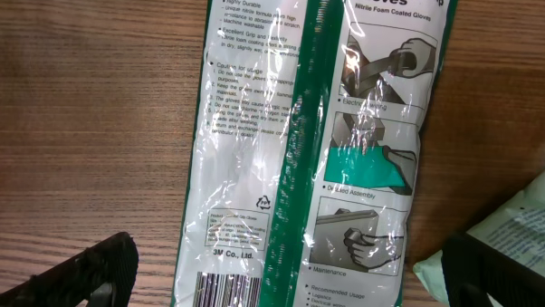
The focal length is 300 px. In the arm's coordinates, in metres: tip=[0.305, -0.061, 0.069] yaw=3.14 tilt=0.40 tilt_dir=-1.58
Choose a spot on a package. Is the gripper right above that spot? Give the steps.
Package: at (308, 144)
Spot straight below the gripper: (288, 198)
Offset right in the image ≈ 0.011 m
Offset up in the image ≈ 0.031 m
Image right, in the arm's axes = (cos(yaw), sin(yaw)) = (cos(3.14), sin(3.14)) = (-1.000, 0.002)
Image up, in the arm's axes = (-sin(yaw), cos(yaw)) = (-0.002, -1.000)
Move = offset right · image right + offset up · image up = 0.011 · (-1.000, 0.002) + 0.031 · (-0.002, -1.000) = (-0.011, -0.031) m
Goal = tip + move = (0.305, -0.061) + (-0.011, -0.031) = (0.294, -0.092) m
Length of the move = √((-0.011)² + (-0.031)²) = 0.033 m
Lined up (within 0.02 m)? 0.033 ≥ 0.02, so no
